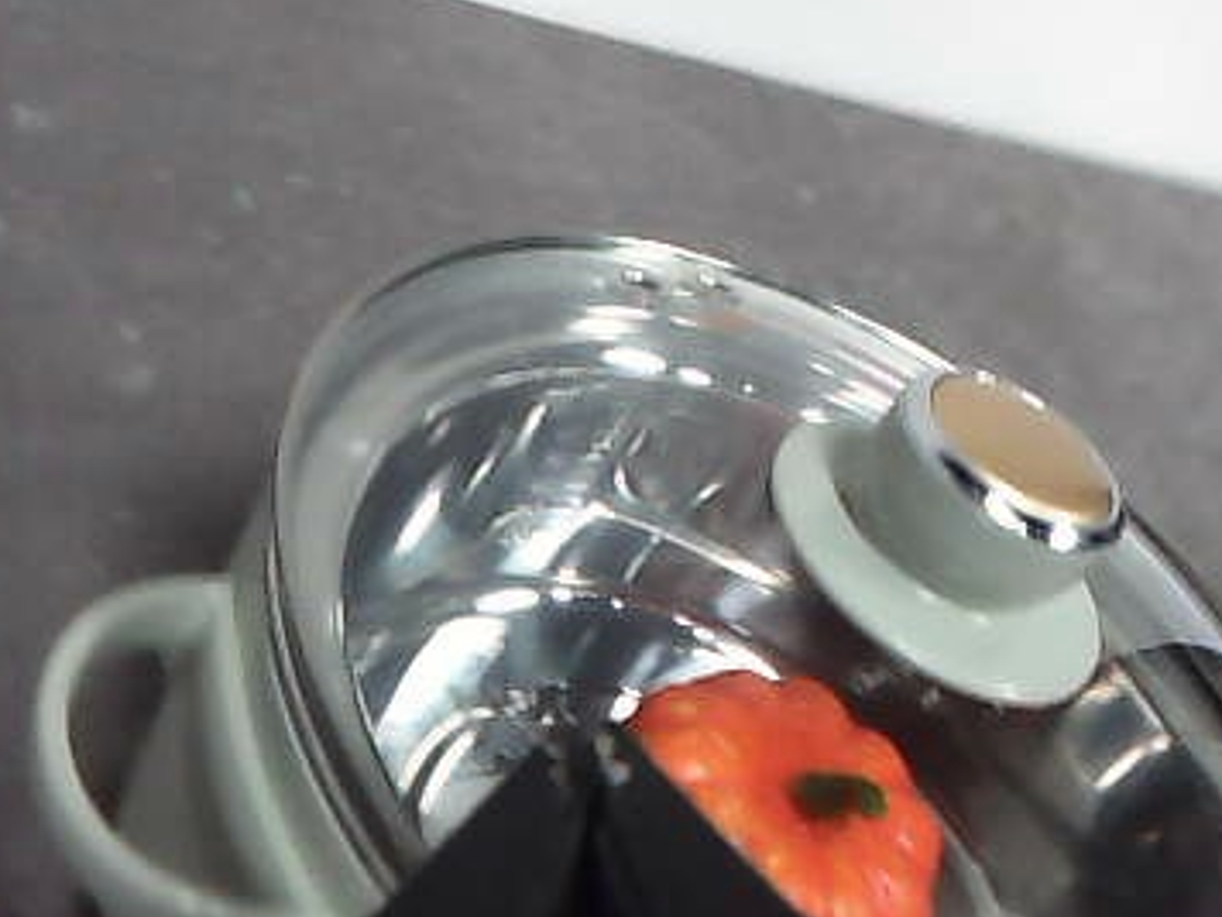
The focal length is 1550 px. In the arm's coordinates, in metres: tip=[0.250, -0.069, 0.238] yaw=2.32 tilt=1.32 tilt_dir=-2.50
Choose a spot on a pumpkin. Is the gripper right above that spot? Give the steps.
Pumpkin: pixel (798, 812)
Where the gripper would land: below the picture
Error right in the picture ~ 0.094 m
Error up in the picture ~ 0.122 m
Picture right, in the arm's axes = (cos(yaw), sin(yaw)) = (cos(2.32), sin(2.32)) = (-0.681, 0.732)
Picture up, in the arm's axes = (-sin(yaw), cos(yaw)) = (-0.732, -0.681)
Move = error right * picture right + error up * picture up = 0.094 * (-0.681, 0.732) + 0.122 * (-0.732, -0.681) = (-0.153, -0.014) m
Goal = tip + move = (0.250, -0.069) + (-0.153, -0.014) = (0.097, -0.083) m
Distance to move = sqrt((-0.153)**2 + (-0.014)**2) = 0.154 m
Lined up (within 0.02 m)? 0.154 >= 0.02, so no
